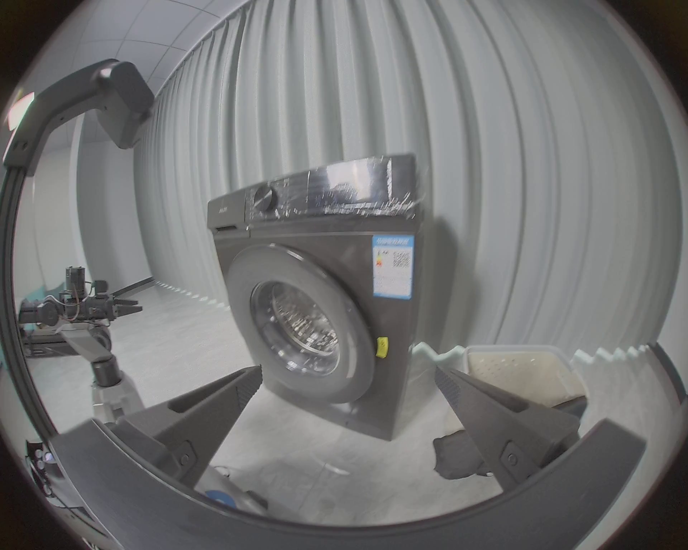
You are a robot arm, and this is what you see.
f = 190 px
**Question:** I want to know how far the spot at (402, 357) is from the camera.
A. 225.7 cm
B. 66.4 cm
C. 36.1 cm
D. 122.5 cm
**Answer:** C

**Question:** Please tell me the depth of the spot at (448, 347) as seen from the camera.
A. 231.9 cm
B. 87.8 cm
C. 142.7 cm
**Answer:** B

**Question:** The spot at (261, 393) or the spot at (397, 345), which one's closer?
A. the spot at (397, 345)
B. the spot at (261, 393)
**Answer:** A

